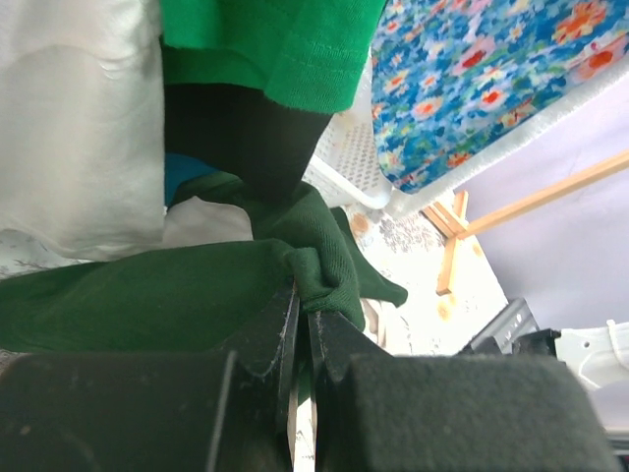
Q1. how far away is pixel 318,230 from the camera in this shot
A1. around 5.9 inches

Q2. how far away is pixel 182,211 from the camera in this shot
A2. around 9.1 inches

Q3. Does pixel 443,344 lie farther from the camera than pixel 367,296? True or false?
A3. true

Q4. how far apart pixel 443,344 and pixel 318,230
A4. around 20.0 inches

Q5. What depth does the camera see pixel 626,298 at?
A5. around 27.0 inches

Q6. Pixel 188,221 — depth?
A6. around 9.1 inches

